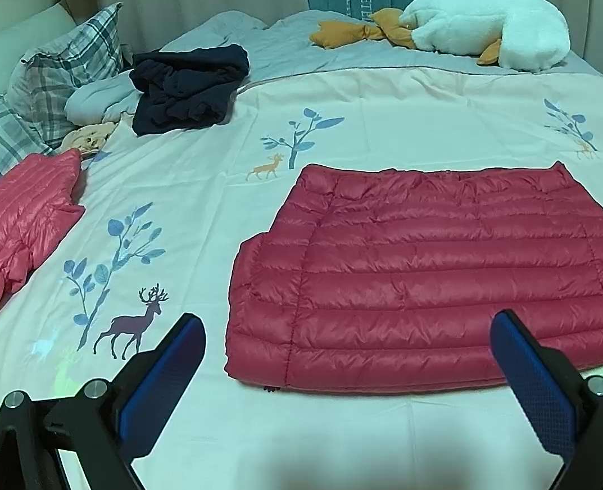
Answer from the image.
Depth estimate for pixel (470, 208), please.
~13.0 in.
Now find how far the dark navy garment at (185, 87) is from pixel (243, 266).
~21.9 in.
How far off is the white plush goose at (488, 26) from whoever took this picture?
~25.5 in.
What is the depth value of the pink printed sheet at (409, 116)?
~25.6 in.
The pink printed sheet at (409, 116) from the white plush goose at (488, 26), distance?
~14.7 in.
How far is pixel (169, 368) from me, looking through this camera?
~3.5 in.
